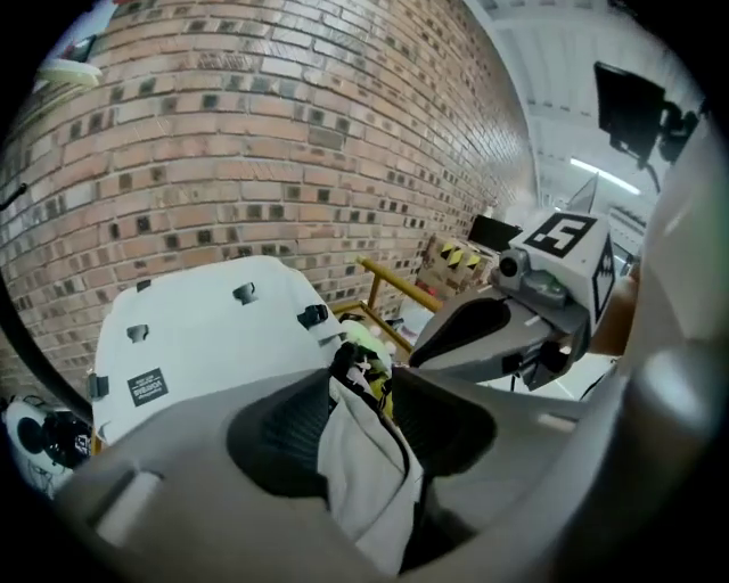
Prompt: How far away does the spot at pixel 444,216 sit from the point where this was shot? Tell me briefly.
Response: About 0.982 m from the camera.

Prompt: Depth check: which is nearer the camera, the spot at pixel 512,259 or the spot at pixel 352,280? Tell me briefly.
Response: The spot at pixel 512,259 is in front.

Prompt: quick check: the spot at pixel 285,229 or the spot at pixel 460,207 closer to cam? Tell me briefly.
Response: The spot at pixel 285,229, by the look of it.

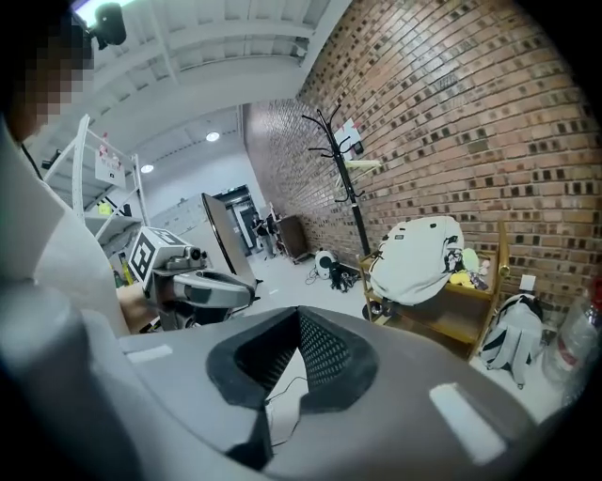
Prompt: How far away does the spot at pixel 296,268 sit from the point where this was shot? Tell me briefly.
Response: About 2.936 m from the camera.

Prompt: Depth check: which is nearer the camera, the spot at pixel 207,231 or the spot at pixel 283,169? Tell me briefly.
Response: The spot at pixel 207,231 is in front.

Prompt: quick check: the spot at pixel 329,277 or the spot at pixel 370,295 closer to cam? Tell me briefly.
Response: The spot at pixel 370,295, by the look of it.

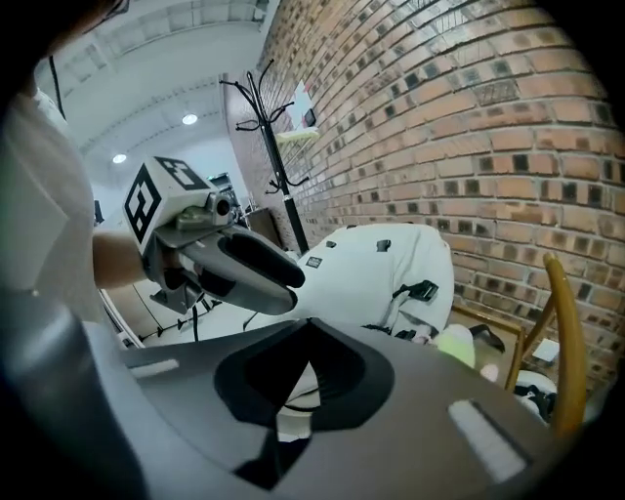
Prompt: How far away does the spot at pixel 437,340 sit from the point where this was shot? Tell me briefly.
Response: About 0.136 m from the camera.

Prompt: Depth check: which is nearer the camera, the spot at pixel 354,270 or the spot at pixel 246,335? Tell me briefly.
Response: The spot at pixel 246,335 is in front.

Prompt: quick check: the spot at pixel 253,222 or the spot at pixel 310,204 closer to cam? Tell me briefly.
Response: The spot at pixel 310,204, by the look of it.

